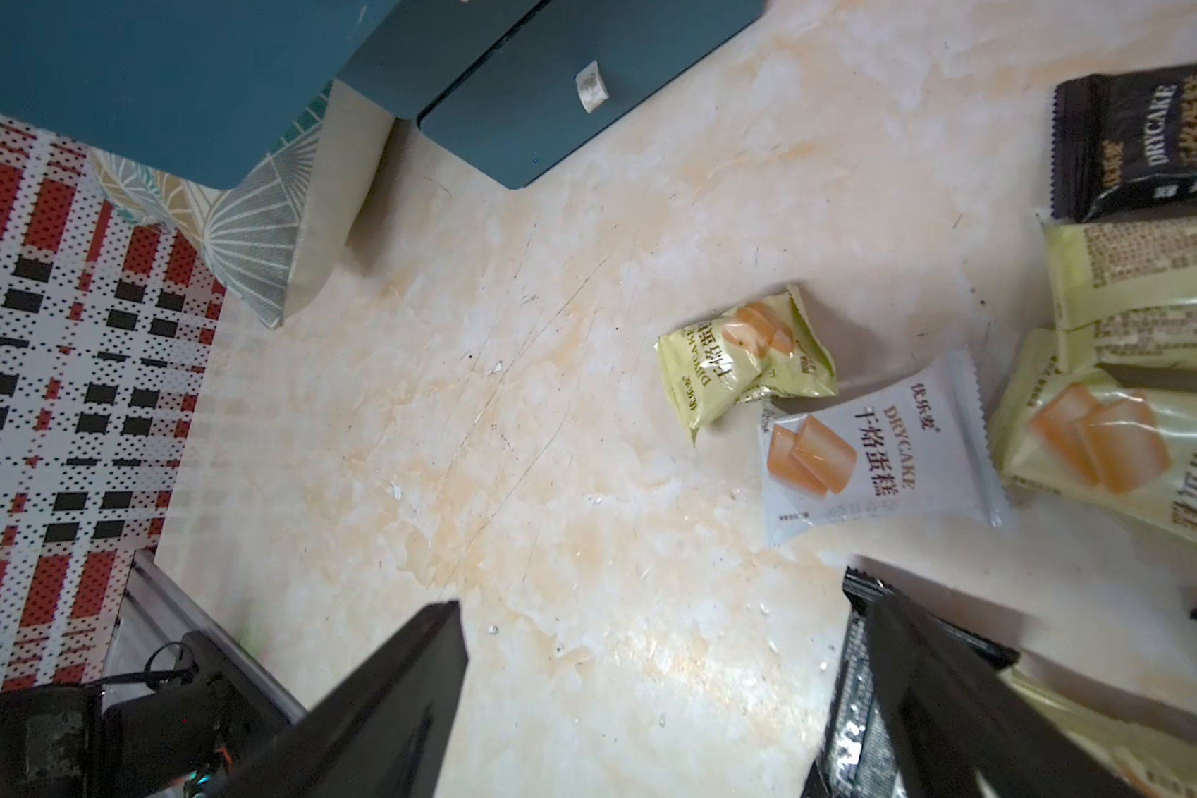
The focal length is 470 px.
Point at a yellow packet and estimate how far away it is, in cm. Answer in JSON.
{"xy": [747, 355], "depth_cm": 19.2}
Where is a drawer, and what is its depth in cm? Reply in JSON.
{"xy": [643, 12], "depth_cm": 23.2}
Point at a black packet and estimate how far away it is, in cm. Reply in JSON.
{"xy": [1151, 144], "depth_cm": 14.7}
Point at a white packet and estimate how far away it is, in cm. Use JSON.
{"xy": [888, 452], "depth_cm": 17.0}
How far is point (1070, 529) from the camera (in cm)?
15.5
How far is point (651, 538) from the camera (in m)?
0.230
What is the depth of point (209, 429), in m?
0.519
